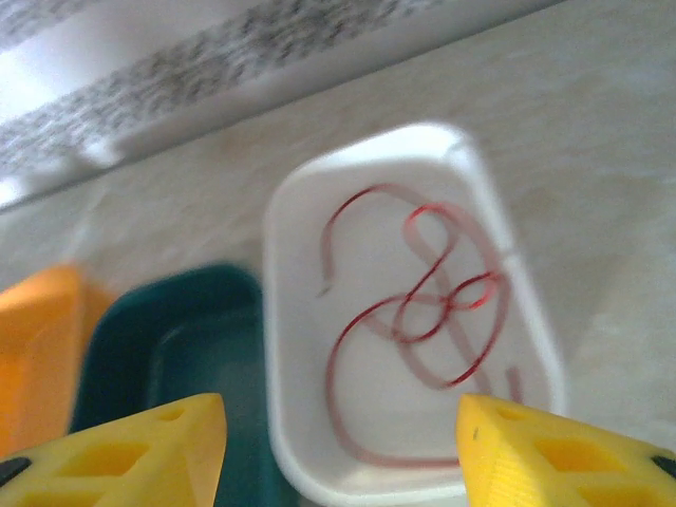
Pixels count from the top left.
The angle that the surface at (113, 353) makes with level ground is 86°.
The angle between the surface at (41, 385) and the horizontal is 1°.
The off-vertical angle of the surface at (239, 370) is 88°.
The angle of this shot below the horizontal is 54°.
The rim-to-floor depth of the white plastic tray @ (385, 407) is 62mm.
